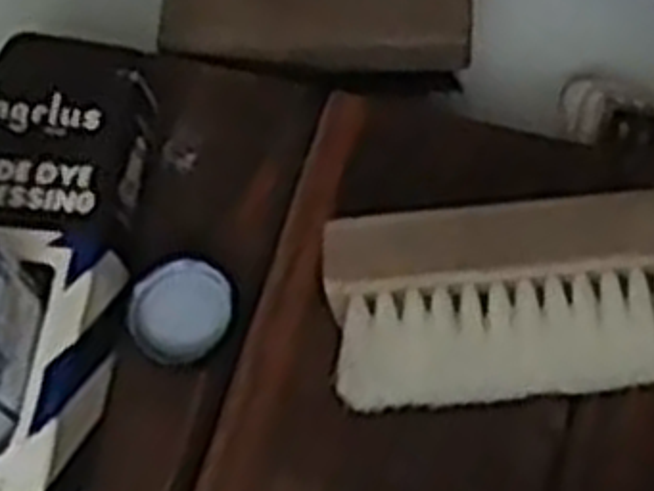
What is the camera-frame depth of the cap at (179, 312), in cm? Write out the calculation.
Edge pixels: (182, 257), (182, 368)
True size across the line of sight ≈ 3.0 cm
Apparent size = 368 - 257 = 111 px
Focal length ≈ 1440 px
Depth = focal length × true size / apparent size = 1440 × 3.0 / 111 = 38.9 cm
